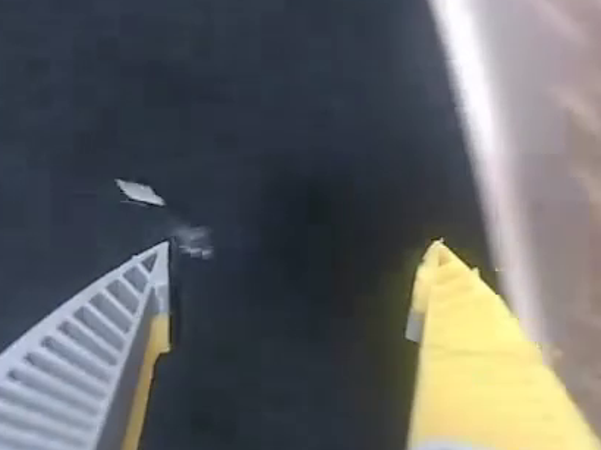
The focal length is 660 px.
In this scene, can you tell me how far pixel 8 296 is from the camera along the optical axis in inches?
5.83

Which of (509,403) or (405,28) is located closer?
(509,403)

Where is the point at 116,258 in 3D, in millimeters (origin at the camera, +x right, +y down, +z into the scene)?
(-42, 8, 150)

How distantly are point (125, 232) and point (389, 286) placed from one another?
0.062 metres

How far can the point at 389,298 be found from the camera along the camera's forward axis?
0.520 ft

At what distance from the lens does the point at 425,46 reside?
0.151 m

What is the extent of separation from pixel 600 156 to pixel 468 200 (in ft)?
0.103

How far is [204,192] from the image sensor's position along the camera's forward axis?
149 mm

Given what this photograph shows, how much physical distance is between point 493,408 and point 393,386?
68mm

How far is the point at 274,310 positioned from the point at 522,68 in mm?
79

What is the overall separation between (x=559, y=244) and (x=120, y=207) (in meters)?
0.101

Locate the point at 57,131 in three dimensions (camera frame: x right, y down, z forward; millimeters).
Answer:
(-54, -21, 145)

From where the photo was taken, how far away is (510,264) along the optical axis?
160 mm

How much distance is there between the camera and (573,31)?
0.154 m

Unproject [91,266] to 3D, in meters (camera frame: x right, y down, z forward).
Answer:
(-0.047, 0.009, 0.149)

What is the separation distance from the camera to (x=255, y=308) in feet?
0.509

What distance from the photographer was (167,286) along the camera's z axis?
0.392 ft

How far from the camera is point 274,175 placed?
0.151 meters

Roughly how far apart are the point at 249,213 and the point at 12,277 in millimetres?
55

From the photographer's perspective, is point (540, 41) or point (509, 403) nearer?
point (509, 403)
